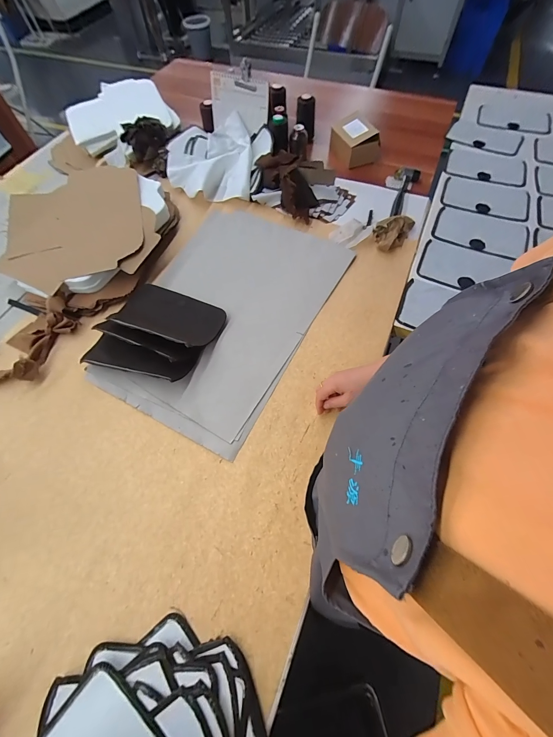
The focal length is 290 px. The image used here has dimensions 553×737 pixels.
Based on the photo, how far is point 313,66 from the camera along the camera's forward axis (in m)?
1.552

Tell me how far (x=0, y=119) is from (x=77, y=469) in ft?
7.147

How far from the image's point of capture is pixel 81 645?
40.5 centimetres

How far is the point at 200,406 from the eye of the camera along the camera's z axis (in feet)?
1.842

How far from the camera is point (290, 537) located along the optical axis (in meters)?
0.459

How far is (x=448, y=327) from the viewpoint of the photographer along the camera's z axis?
226 millimetres

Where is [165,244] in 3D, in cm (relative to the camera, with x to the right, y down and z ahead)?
(-27.3, -30.4, 71.8)

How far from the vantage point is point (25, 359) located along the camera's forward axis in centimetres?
56.8

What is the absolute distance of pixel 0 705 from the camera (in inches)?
14.94

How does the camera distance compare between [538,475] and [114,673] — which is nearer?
[538,475]

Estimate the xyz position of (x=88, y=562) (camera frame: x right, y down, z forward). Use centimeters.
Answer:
(-29.1, 30.0, 45.3)

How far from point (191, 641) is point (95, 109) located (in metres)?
1.478

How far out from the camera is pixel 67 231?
27.00 inches

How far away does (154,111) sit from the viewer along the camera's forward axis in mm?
1089

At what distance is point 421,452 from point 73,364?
26.26 inches

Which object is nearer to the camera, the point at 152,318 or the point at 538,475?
the point at 538,475

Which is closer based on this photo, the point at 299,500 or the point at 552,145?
the point at 299,500

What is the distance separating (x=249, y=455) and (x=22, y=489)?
39.0cm

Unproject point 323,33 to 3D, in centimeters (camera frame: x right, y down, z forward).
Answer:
(20.8, -148.4, 129.6)

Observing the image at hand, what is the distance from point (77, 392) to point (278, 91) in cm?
101.1

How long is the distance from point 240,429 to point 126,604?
11.80 inches

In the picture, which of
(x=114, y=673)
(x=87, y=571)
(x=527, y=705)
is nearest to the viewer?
(x=527, y=705)

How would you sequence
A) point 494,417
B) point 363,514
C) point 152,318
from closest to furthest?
point 494,417
point 363,514
point 152,318
